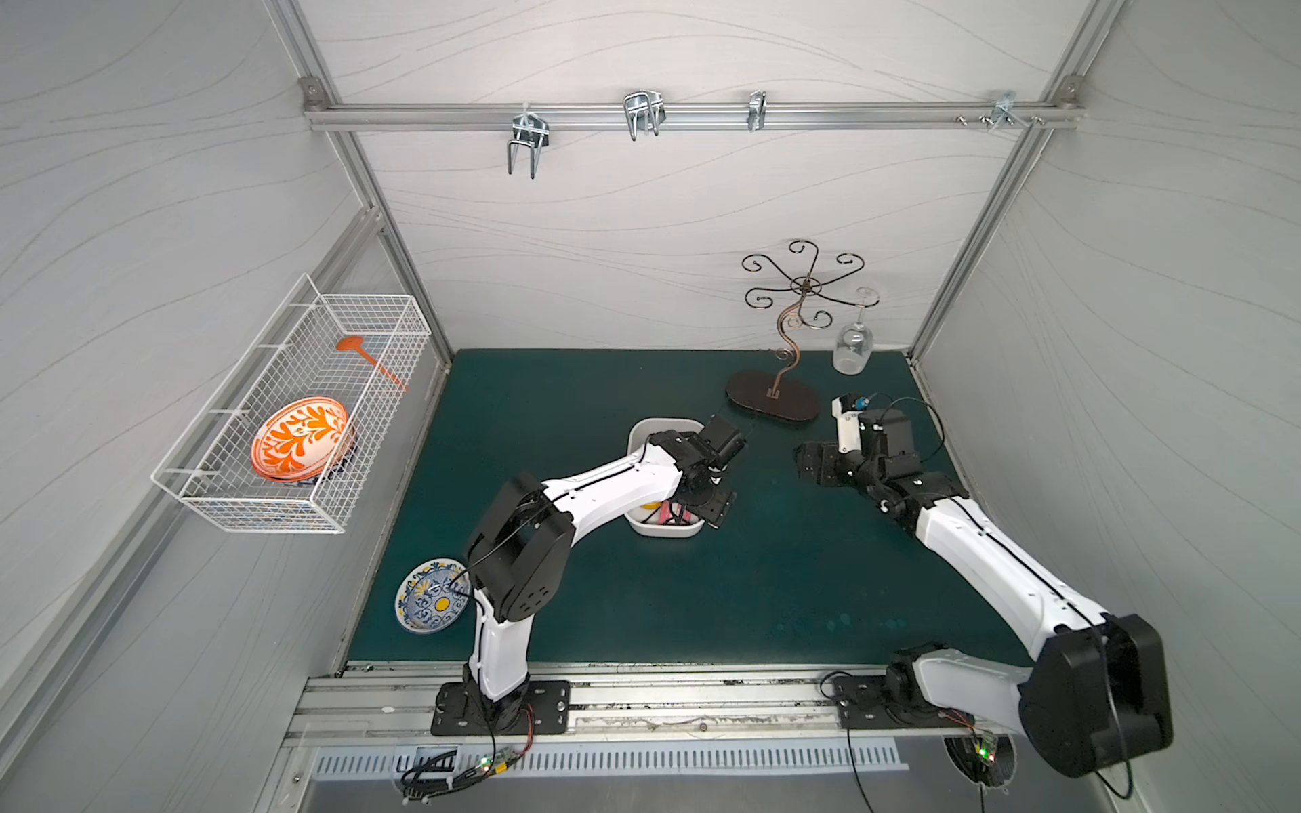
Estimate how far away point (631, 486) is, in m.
0.571
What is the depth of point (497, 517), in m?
0.504
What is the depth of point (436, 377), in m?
1.225
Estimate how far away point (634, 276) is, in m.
1.102
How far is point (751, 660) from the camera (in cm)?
79.5
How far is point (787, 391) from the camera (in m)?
1.136
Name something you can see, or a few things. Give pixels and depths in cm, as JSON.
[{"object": "aluminium base rail", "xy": [870, 694], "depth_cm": 75.2}, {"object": "copper scroll glass stand", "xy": [755, 392], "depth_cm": 113.6}, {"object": "right base cable", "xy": [843, 672], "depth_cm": 75.2}]
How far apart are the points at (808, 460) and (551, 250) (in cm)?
67.8
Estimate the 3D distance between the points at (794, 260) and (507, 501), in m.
0.709
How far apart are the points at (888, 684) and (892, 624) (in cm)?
15.5
